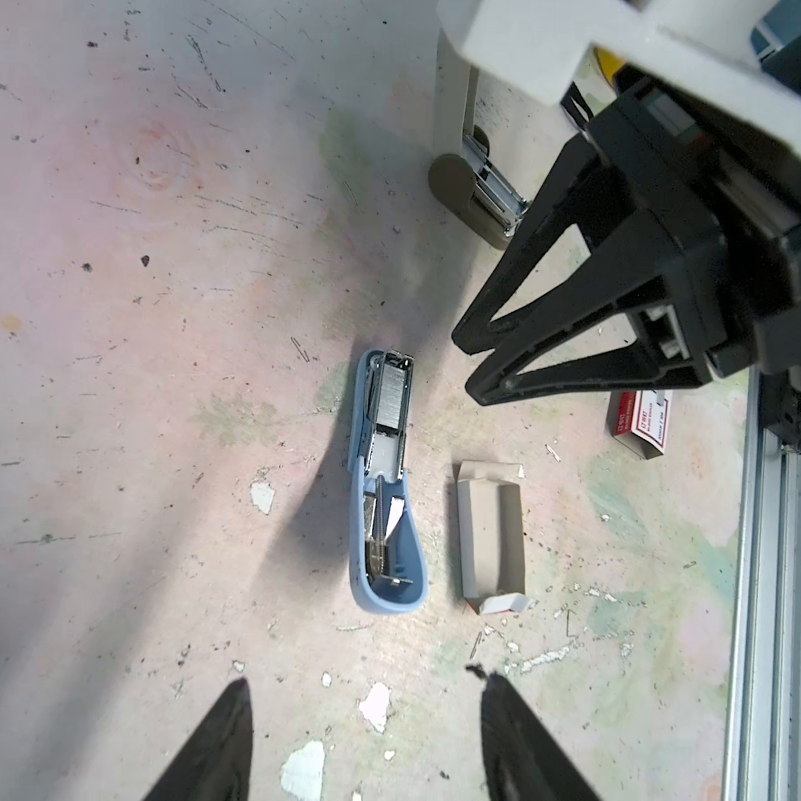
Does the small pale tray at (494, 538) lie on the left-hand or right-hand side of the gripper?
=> right
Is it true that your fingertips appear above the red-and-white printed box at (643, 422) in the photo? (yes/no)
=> no
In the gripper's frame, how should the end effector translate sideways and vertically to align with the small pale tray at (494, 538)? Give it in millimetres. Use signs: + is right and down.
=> [66, 54]
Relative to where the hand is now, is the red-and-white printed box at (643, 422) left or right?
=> right
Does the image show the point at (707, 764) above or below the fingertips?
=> below
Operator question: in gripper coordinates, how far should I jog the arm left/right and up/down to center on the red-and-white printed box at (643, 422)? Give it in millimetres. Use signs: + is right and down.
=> [168, 25]
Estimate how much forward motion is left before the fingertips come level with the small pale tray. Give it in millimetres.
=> 116
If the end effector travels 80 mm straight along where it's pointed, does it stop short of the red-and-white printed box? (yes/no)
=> yes
